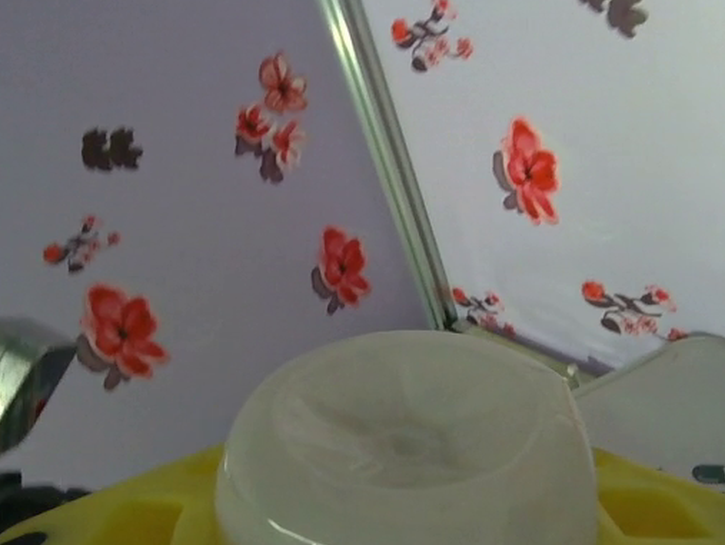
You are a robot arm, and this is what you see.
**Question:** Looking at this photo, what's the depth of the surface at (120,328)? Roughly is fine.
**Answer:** 24 inches or so.

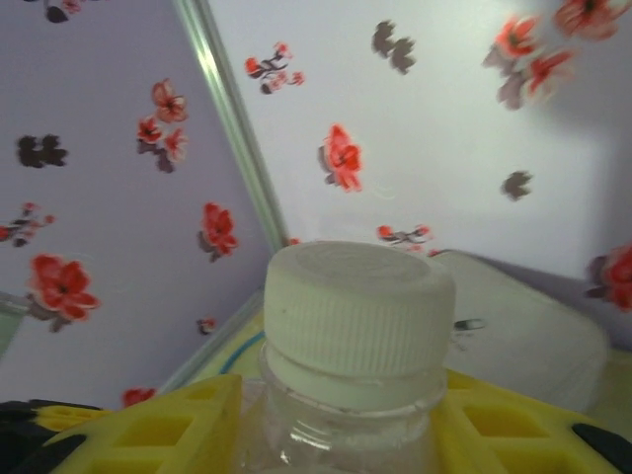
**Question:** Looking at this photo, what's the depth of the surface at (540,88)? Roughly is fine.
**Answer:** 16 inches or so.

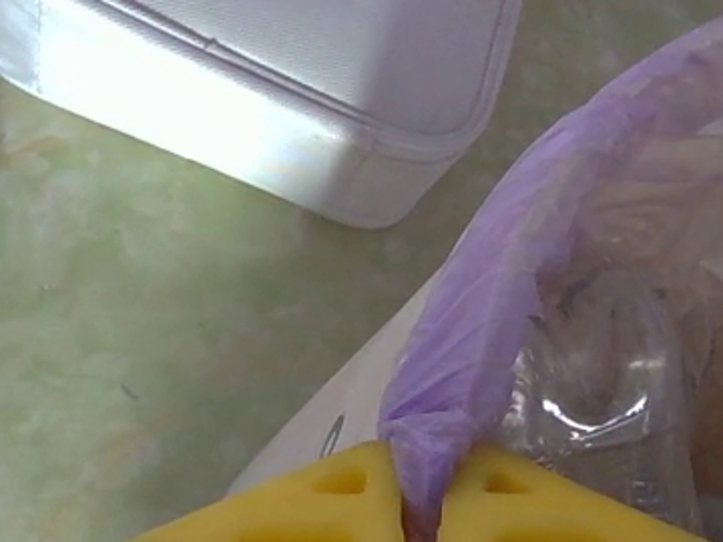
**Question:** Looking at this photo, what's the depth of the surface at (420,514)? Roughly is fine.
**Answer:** 3 inches or so.

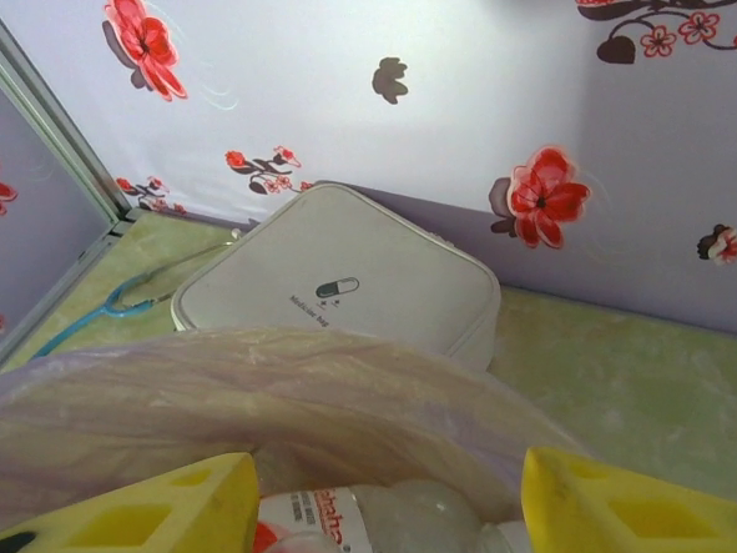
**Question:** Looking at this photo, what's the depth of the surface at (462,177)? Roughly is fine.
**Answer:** 18 inches or so.

